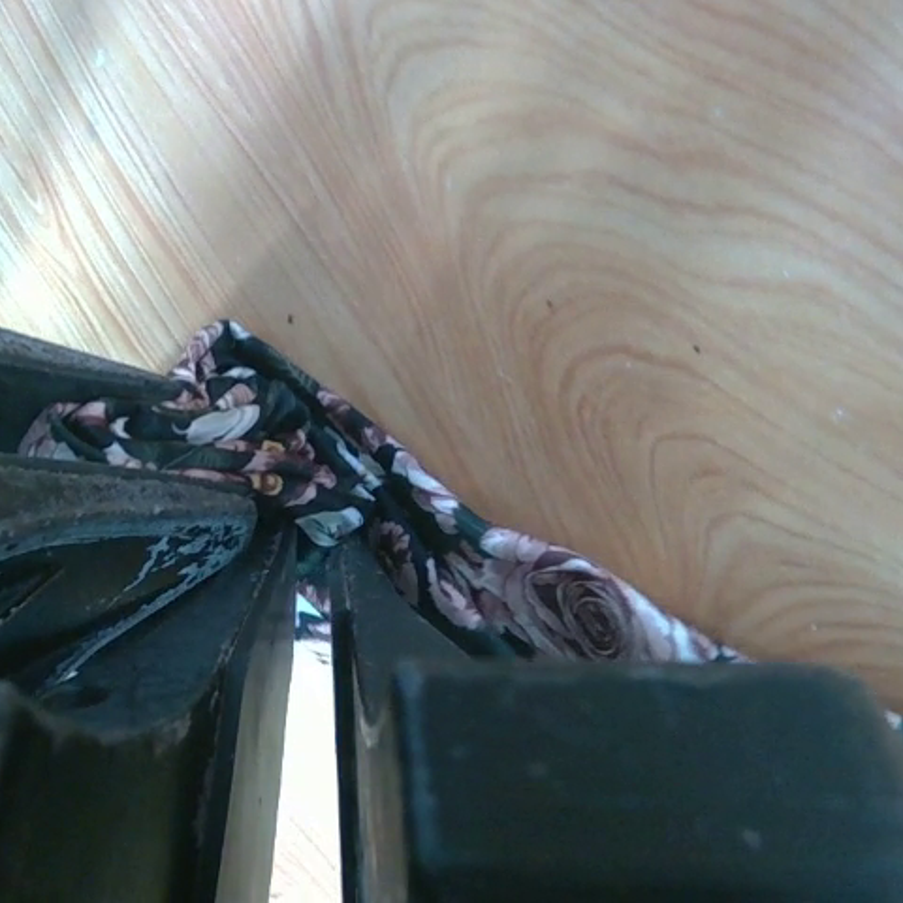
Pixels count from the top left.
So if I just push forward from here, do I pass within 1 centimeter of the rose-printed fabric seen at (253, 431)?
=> no
